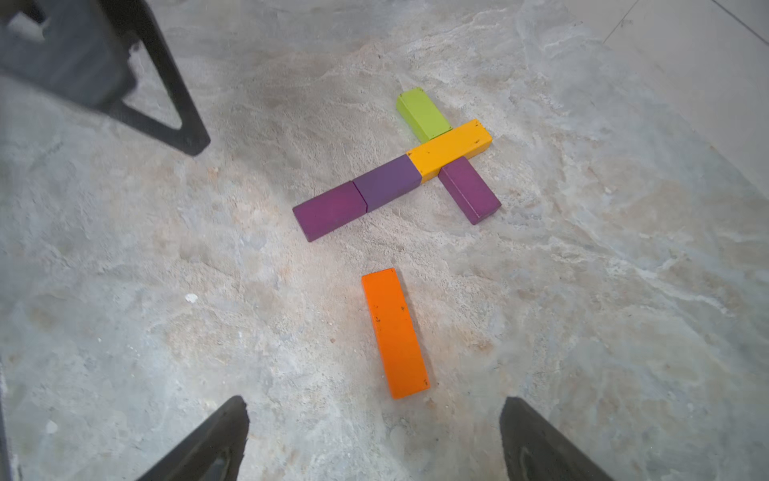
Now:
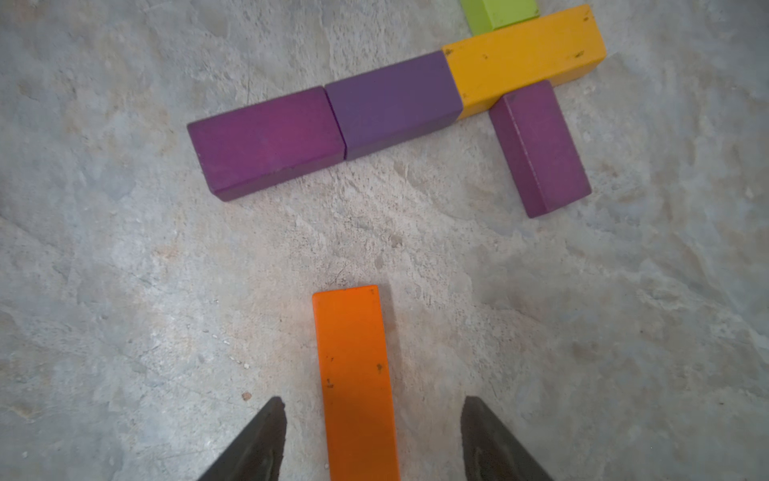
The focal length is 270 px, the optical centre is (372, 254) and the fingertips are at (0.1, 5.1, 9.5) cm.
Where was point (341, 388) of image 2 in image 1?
[384, 321]
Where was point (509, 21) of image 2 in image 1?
[437, 134]
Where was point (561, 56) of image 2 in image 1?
[468, 144]
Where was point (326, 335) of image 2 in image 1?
[371, 295]
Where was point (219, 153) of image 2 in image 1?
[309, 217]
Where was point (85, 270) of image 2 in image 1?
[246, 285]
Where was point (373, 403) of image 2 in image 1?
[403, 328]
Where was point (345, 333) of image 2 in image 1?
[381, 292]
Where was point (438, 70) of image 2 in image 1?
[406, 162]
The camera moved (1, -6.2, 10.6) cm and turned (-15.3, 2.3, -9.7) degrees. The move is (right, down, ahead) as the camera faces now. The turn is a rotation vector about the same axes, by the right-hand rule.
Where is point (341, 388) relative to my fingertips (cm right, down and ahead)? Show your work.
Match in image 1: (384, 321)
Lens distortion: small
With the camera's turn undone = (384, 321) rotated by (15.3, -2.3, 9.7) degrees = (368, 248)
Shift in y = 248 - 388 = -140 px
Pixels from centre = 248 - 254 = -6 px
Depth = (focal length × move down - pixels from centre × move ahead) / shift = (270 × (-6.2) - (-6) × 10.6) / (-140) = (-1674 - (-63.6)) / (-140) = -1610.4 / (-140) = 11.5 cm
Right of the camera ≈ -1.3 cm
Down from the camera ≈ 5.3 cm
Offset = (right, down, depth) - fingertips = (-1.3, 5.3, 11.5) - (0.1, 5.1, 9.5) = (-1.4, 0.2, 2.0) cm
Between the fingers? no
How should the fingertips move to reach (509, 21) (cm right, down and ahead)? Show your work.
Match in image 1: (437, 134)
Lens distortion: small, but non-square pixels can throw off triangulation
Depth ≈ 14.8 cm
Right of the camera ≈ 7.5 cm
Down from the camera ≈ -12.0 cm
Offset = (right, down, depth) - fingertips = (7.5, -12.0, 14.8) - (0.1, 5.1, 9.5) = (7.4, -17.1, 5.3) cm
Between the fingers? no
